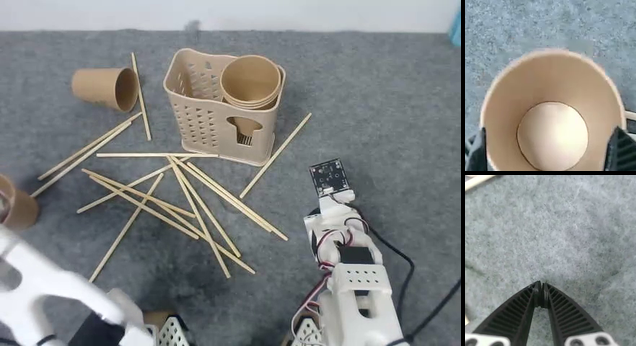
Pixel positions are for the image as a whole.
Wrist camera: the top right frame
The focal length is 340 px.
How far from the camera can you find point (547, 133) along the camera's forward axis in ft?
0.782

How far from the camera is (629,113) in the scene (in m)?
0.256

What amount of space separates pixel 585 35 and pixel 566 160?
0.336 feet

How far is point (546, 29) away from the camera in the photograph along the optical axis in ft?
0.908

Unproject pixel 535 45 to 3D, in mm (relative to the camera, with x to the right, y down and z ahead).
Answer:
(-12, -32, 272)

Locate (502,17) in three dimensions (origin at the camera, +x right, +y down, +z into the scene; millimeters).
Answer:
(-39, -55, 279)

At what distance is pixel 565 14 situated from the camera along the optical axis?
28.2 centimetres

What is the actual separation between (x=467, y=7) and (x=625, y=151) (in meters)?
0.207

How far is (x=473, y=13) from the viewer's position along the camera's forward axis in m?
0.279

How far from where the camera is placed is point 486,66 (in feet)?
0.866

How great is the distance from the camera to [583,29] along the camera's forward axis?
0.914 feet

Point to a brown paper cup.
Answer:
(553, 130)

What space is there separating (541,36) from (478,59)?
0.177ft

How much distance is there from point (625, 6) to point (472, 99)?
14.4 centimetres

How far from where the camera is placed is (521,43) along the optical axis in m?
0.272
